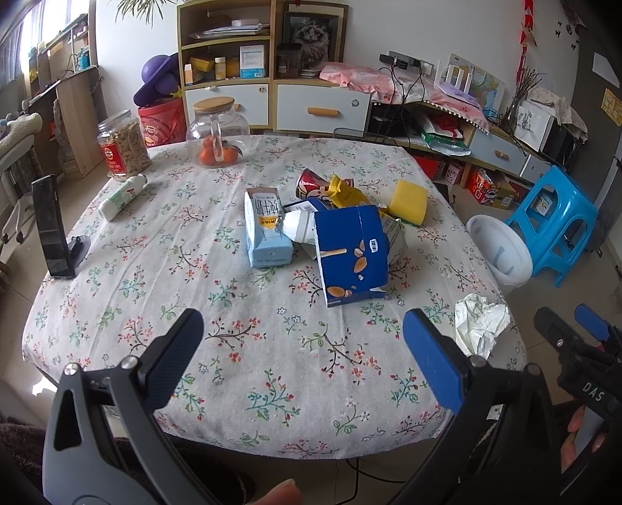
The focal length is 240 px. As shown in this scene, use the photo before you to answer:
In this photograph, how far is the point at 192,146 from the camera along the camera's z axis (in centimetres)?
40.6

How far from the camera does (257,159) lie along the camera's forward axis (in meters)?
0.459

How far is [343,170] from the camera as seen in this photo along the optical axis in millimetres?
459

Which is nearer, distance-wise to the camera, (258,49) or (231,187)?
(231,187)

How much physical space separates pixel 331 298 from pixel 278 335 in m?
0.066

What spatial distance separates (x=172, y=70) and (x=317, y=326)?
3.717 feet

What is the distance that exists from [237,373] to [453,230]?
39.1cm

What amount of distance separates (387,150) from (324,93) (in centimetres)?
43.6

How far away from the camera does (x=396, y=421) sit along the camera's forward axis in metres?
0.166

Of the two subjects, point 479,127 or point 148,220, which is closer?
point 148,220

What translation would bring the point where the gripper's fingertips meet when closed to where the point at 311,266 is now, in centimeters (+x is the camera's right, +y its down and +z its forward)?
(1.2, -0.7, 16.2)

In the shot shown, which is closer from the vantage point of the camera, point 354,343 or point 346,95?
point 354,343

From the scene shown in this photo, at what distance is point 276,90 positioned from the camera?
78.2cm

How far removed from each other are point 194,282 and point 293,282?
11.8 centimetres

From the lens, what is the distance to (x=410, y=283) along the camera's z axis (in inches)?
11.04

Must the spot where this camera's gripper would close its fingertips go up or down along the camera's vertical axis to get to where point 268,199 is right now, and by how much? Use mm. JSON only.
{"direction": "up", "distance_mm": 96}

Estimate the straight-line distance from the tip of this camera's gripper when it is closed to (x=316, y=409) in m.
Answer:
0.122

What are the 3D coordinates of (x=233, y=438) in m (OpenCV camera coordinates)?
(-0.060, 0.170, 0.151)

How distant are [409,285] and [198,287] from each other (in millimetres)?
257

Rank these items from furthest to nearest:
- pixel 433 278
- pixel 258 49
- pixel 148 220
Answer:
1. pixel 258 49
2. pixel 148 220
3. pixel 433 278

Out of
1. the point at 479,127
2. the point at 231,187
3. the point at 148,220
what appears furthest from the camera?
the point at 479,127

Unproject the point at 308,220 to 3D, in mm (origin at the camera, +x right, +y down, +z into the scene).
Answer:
(7, -26, 259)

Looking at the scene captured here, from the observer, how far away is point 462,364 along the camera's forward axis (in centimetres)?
6.1

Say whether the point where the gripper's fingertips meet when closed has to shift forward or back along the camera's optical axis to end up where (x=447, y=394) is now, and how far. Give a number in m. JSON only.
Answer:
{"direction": "back", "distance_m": 0.071}

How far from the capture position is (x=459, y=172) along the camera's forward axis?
1056 millimetres

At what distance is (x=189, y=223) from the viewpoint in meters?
0.326

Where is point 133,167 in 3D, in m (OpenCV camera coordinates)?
(-0.371, -0.168, 0.411)
